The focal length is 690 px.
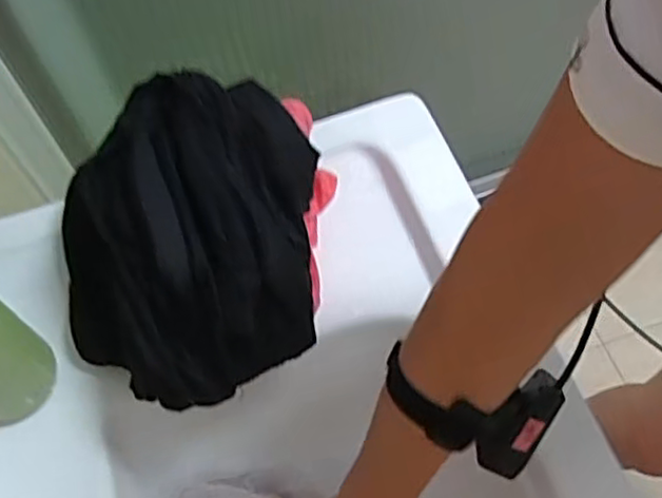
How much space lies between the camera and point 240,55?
1091 millimetres

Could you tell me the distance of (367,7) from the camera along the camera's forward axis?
3.577 ft

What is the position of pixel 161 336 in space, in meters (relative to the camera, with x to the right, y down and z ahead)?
(-0.111, 0.057, 0.455)

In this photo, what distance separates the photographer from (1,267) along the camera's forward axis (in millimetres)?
618

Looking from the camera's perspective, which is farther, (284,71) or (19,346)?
(284,71)

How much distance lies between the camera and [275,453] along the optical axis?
24.71 inches

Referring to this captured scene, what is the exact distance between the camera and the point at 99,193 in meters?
0.51

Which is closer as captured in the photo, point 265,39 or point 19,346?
point 19,346

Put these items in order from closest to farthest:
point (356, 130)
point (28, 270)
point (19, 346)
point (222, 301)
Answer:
point (222, 301) < point (19, 346) < point (28, 270) < point (356, 130)

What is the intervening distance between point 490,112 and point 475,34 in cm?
20.0

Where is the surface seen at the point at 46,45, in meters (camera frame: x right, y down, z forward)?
(-0.364, -0.260, 0.889)

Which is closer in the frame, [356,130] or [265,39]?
[356,130]

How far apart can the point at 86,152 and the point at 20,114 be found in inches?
4.69

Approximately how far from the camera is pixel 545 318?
0.37 metres

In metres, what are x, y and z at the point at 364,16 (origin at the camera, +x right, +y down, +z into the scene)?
(0.053, -0.371, 1.105)

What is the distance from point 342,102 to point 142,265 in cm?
82.9

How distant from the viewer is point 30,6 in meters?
0.84

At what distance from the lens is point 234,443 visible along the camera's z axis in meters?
0.62

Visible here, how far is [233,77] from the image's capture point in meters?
1.12

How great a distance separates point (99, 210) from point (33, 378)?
0.463ft

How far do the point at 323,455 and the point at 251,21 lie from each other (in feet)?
2.24

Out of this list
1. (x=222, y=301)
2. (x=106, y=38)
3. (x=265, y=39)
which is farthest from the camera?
(x=265, y=39)

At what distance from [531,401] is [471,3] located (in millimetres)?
870
